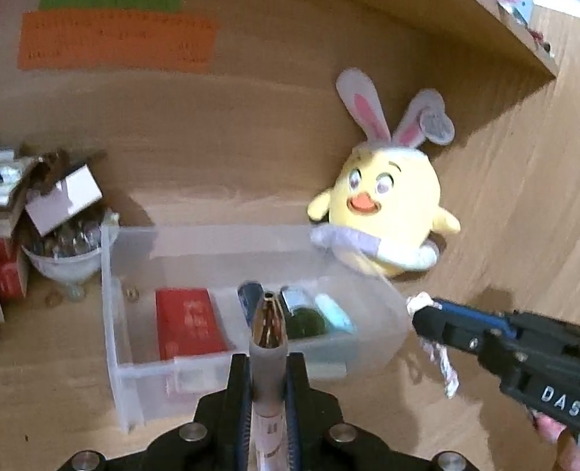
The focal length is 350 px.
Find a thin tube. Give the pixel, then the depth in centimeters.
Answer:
[267,363], 10.0 centimeters

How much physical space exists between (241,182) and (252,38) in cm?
18.7

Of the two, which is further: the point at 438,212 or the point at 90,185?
the point at 438,212

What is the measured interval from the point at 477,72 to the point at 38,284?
60.1 cm

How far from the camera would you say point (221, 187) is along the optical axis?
44.3cm

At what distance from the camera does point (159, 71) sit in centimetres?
32.9

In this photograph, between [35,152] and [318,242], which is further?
[318,242]

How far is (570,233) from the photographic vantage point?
0.314 meters

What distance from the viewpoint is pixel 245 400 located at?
0.291ft

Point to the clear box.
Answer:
(131, 363)

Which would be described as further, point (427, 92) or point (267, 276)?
point (427, 92)

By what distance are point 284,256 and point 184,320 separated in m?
0.142

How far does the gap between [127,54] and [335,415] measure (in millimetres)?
367

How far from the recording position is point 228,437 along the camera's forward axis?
0.072m

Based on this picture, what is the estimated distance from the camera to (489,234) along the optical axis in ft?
1.359

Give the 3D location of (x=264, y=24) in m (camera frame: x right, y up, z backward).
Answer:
(-0.026, 0.245, -0.353)

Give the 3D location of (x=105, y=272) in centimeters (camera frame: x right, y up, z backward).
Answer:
(-13.8, -2.5, -23.7)

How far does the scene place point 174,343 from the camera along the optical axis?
0.867 ft

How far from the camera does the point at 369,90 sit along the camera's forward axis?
1.417 ft
